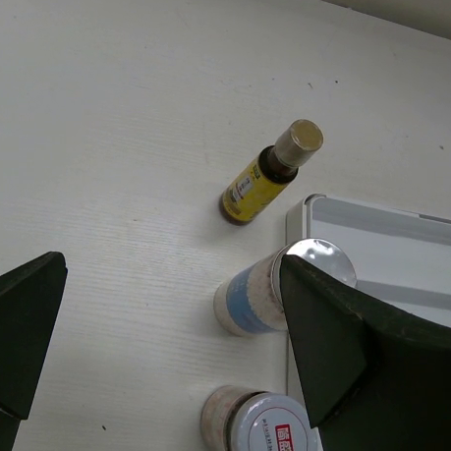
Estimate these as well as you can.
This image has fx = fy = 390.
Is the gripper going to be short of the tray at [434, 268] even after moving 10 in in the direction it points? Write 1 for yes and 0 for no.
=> 0
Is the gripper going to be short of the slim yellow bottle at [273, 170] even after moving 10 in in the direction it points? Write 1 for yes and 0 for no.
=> 0
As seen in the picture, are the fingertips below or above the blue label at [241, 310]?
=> above
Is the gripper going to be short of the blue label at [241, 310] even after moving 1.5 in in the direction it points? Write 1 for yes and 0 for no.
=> 1
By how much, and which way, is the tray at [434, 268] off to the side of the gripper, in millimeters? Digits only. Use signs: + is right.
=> +300
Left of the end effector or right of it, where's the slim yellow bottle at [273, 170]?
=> right
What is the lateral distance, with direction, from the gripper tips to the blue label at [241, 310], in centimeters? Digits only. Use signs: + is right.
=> +5
